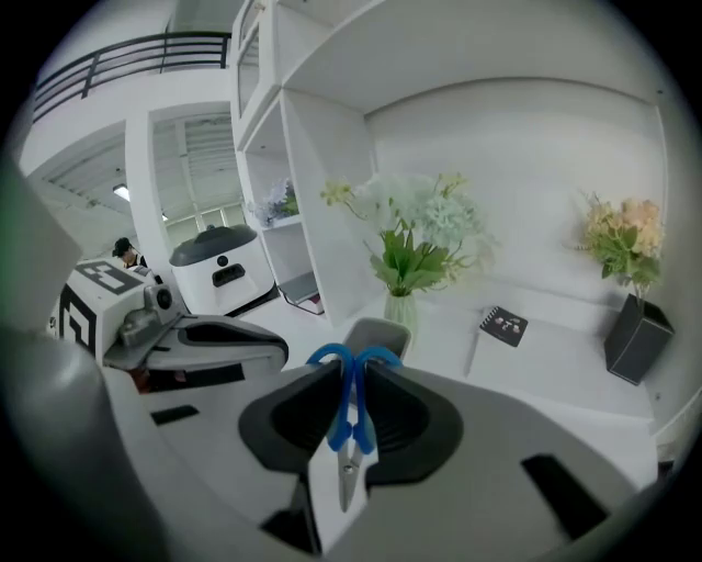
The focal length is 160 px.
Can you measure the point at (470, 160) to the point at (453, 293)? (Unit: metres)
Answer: 0.300
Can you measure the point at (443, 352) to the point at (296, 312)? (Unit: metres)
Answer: 0.390
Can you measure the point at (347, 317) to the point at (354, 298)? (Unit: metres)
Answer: 0.054
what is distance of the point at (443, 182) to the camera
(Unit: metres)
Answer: 0.129
